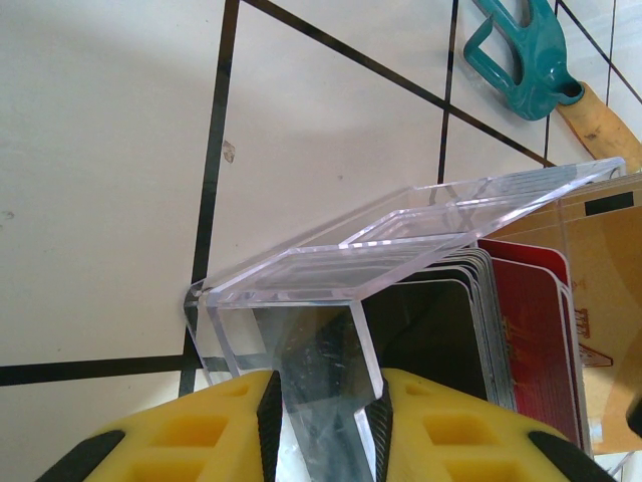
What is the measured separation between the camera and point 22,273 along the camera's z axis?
0.080 metres

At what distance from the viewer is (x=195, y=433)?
0.071 metres

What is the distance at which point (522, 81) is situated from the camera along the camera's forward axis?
0.194 meters

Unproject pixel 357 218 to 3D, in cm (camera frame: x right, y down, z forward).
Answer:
(1.3, -0.9, 13.7)

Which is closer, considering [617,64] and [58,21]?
[58,21]

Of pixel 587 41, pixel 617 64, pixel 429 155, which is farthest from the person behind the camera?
pixel 617 64

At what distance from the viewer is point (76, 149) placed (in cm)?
8.5

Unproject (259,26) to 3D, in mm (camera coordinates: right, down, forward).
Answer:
(-17, -61, 112)

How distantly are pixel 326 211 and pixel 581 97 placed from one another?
18.7 cm

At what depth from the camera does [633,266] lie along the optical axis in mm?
115

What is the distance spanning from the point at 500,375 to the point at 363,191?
7.4 centimetres

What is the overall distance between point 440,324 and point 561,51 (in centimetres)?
20.7

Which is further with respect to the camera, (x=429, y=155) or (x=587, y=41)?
(x=587, y=41)

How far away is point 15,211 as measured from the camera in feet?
0.258

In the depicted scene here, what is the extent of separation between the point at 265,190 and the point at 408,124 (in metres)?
0.070

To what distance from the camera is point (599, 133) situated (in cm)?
24.2

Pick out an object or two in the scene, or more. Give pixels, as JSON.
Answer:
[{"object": "clear acrylic tray", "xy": [331, 261]}]

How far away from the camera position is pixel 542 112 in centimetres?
20.6
